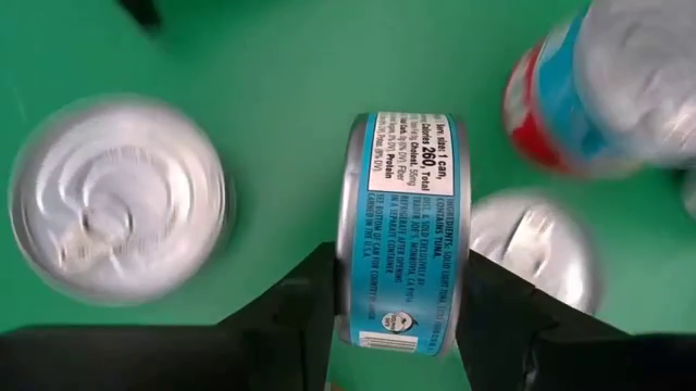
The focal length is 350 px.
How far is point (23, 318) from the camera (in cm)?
17.3
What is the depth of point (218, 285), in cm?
18.7
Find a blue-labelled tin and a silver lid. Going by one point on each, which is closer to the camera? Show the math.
Blue-labelled tin: at (402, 227), depth ≈ 8.9 cm
Silver lid: at (114, 201), depth ≈ 15.3 cm
Compare the depths: 8.9 < 15.3
Closer: blue-labelled tin
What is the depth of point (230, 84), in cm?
19.5
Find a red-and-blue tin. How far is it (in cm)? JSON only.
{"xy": [588, 98], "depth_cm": 14.7}
